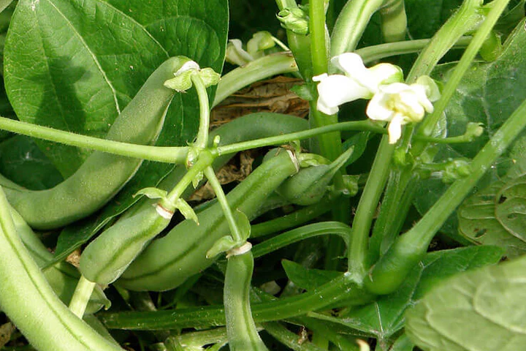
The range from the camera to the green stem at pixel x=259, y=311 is 11.2 inches.
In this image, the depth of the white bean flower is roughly 9.1 inches.
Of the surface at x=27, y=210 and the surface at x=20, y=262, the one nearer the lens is the surface at x=20, y=262.
